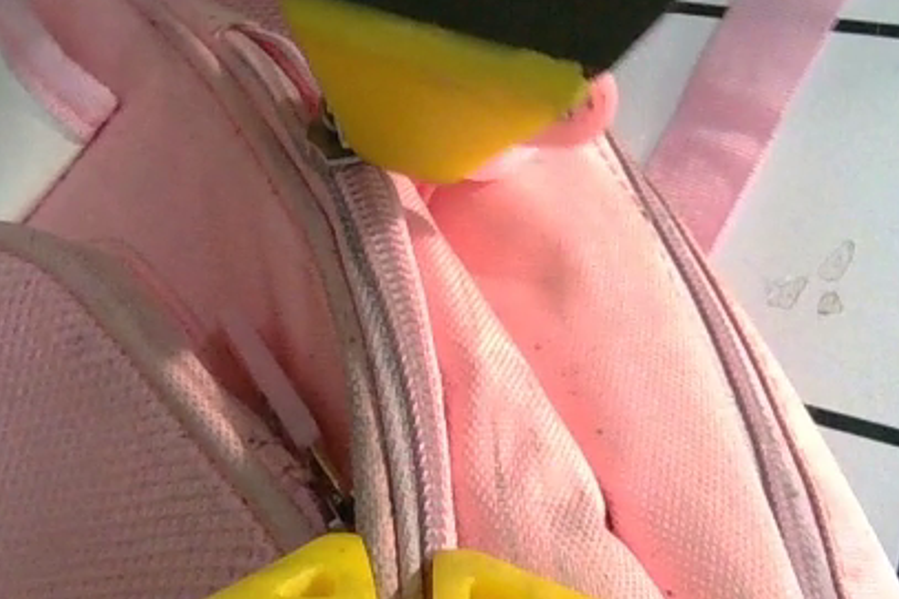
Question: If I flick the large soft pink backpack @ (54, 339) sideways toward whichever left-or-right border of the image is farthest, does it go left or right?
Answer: right

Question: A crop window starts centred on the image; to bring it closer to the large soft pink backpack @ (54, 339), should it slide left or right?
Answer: left

